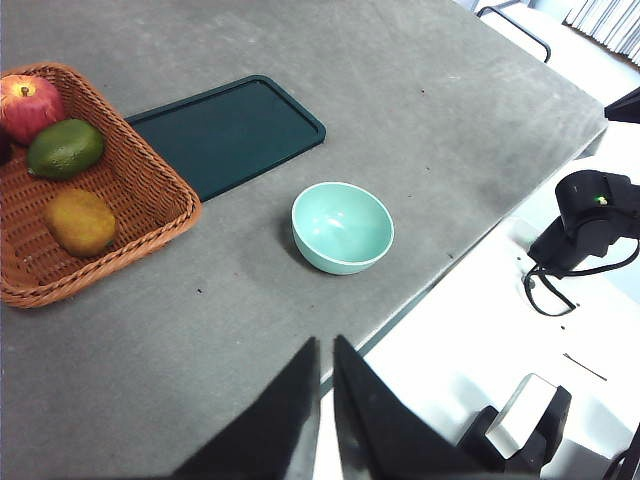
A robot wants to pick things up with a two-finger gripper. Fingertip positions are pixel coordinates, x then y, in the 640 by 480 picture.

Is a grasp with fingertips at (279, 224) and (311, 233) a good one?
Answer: Yes

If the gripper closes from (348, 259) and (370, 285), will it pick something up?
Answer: Yes

